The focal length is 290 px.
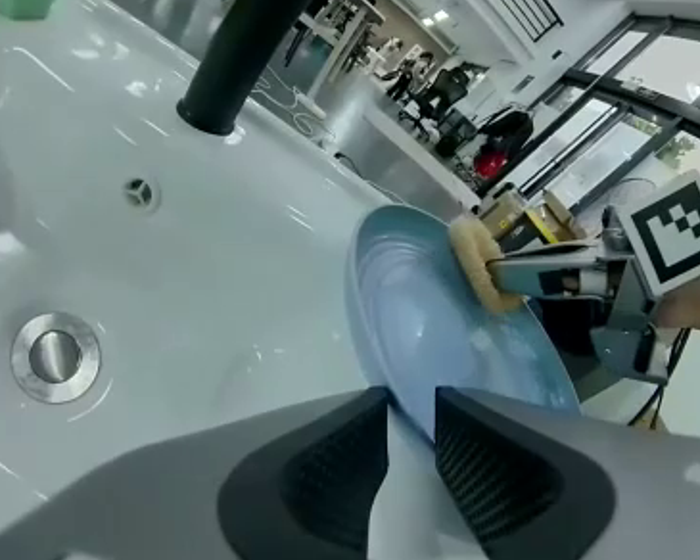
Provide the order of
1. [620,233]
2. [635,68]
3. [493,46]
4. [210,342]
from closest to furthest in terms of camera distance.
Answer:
1. [210,342]
2. [620,233]
3. [635,68]
4. [493,46]

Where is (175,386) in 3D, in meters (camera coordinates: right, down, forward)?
(-0.063, 0.038, 0.098)

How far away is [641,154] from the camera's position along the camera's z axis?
1.924 meters

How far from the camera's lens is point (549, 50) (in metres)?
3.300

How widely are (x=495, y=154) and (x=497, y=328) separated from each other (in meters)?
4.066

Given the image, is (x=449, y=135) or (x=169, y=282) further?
(x=449, y=135)

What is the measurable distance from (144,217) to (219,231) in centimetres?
3.8

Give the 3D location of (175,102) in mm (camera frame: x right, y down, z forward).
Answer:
(-130, -122, 178)

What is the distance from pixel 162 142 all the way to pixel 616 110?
4446mm

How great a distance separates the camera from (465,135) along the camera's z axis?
4.164 m

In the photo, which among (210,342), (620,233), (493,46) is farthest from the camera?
(493,46)

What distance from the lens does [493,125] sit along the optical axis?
332.0cm

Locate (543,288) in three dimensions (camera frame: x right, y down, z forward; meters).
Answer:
(0.152, 0.010, 0.199)

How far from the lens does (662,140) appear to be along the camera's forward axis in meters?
1.713

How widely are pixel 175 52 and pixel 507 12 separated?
5933 millimetres

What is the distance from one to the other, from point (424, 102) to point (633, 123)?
2.735 m

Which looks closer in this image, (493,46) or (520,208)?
(520,208)

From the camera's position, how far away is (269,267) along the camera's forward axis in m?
0.158

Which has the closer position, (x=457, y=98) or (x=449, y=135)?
(x=457, y=98)

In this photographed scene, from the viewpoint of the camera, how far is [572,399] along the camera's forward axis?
200 millimetres

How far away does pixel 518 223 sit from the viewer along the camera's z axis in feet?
6.744

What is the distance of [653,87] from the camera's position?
1845 mm

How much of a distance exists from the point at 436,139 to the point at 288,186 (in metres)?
4.849
